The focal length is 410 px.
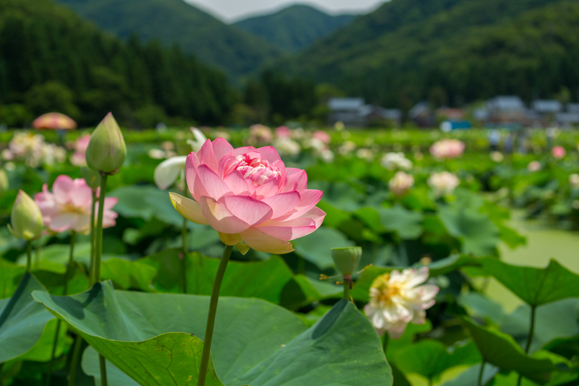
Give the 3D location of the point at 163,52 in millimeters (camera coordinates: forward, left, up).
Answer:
(33562, 10347, 11481)

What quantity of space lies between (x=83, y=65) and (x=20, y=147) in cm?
3043

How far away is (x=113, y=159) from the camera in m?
0.52

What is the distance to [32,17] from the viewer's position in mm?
37812

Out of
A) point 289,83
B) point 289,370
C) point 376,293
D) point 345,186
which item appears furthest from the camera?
point 289,83

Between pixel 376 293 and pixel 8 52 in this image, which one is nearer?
pixel 376 293

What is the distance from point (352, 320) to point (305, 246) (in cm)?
96

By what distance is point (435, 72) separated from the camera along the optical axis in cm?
5700

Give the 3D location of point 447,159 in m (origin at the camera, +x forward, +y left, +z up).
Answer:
(5.29, -2.04, 0.43)

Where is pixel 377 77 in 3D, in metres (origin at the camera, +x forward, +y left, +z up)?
(66.81, -14.42, 18.89)

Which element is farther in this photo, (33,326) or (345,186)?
(345,186)

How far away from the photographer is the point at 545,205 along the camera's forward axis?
3.88 metres

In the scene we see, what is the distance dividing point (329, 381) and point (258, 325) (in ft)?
0.56

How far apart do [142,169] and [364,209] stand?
1396 mm

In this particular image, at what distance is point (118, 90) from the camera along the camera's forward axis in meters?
28.7

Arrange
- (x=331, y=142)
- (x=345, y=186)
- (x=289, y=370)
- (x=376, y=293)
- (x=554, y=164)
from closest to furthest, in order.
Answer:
1. (x=289, y=370)
2. (x=376, y=293)
3. (x=345, y=186)
4. (x=554, y=164)
5. (x=331, y=142)

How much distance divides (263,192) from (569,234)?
3.74 metres

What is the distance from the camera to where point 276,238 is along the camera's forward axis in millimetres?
361

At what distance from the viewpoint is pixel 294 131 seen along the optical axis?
4.10 meters

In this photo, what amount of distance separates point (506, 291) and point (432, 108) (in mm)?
54330

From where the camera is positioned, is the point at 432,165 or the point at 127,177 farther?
the point at 432,165

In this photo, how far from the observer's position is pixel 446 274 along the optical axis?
5.80 feet

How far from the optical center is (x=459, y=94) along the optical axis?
55.5 meters
